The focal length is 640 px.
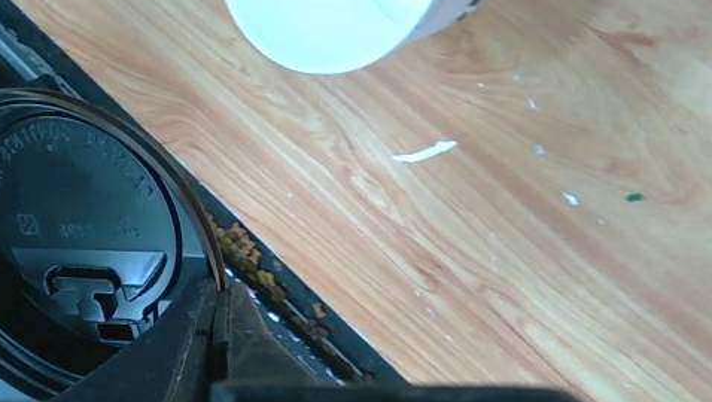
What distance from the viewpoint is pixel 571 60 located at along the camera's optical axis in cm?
30.0

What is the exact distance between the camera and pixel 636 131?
0.296 m

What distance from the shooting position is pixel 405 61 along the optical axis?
33.1cm

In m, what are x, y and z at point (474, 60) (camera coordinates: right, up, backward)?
(0.054, 0.066, -0.317)

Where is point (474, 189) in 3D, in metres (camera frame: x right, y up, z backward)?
(0.056, 0.005, -0.331)

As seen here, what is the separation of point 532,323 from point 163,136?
0.250m

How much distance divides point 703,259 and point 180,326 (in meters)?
0.259

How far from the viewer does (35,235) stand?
15.6 cm

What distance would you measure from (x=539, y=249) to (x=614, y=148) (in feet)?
0.187

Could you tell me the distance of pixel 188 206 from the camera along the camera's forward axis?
14.2 cm

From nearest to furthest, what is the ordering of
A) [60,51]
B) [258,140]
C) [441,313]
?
[441,313], [258,140], [60,51]

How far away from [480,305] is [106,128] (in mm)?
248

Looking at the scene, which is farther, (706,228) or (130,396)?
(706,228)

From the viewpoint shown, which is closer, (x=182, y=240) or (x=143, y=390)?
(x=143, y=390)

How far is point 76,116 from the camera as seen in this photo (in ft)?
0.454

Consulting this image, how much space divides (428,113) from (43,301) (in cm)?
21.8

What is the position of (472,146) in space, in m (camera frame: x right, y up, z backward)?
(0.055, 0.026, -0.327)

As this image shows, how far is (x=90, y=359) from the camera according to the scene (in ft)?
0.543

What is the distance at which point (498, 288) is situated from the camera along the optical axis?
337 millimetres

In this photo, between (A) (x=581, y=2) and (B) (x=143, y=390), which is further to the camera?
(A) (x=581, y=2)

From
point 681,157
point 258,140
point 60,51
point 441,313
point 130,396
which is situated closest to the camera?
point 130,396

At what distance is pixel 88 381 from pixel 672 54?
0.273m

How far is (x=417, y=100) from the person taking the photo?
33.3cm
